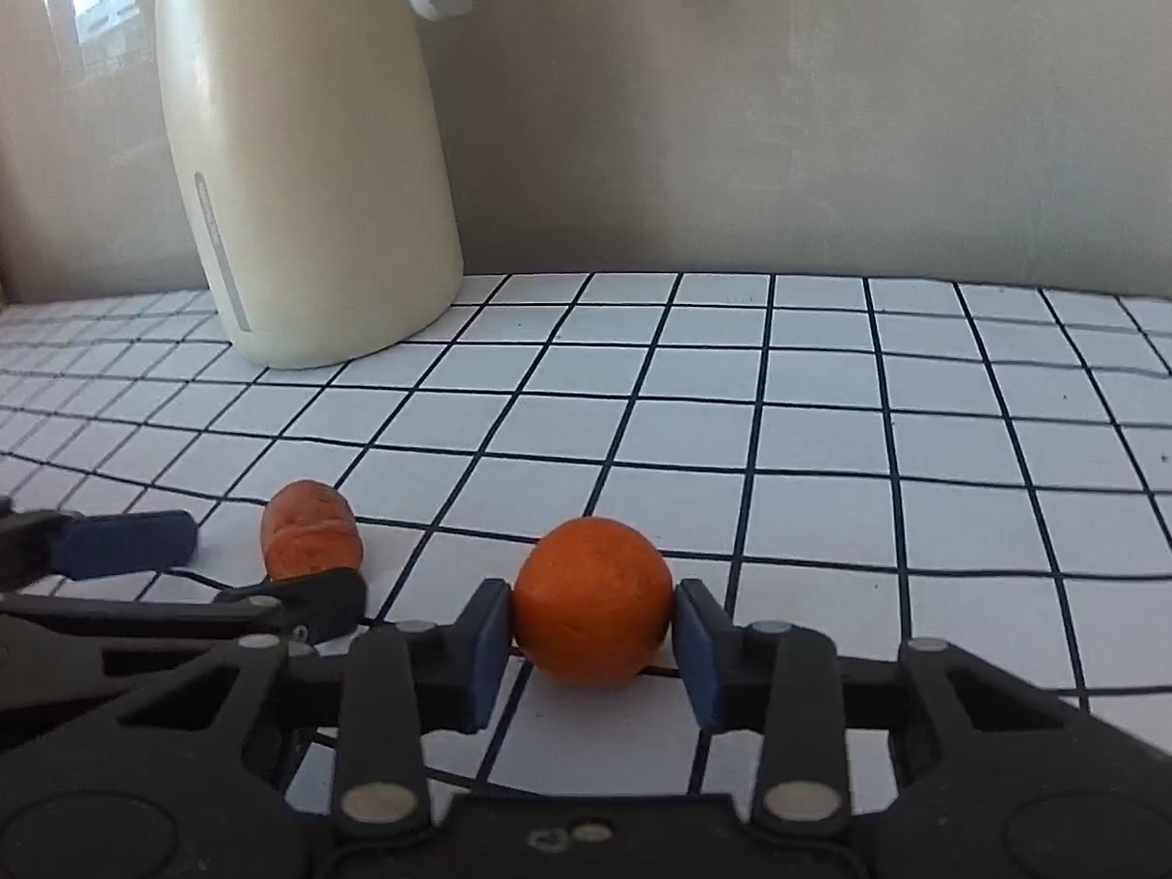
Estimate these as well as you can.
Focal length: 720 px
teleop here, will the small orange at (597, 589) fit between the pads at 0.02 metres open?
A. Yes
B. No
B. No
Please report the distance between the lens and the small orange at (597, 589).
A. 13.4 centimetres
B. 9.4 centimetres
A. 13.4 centimetres
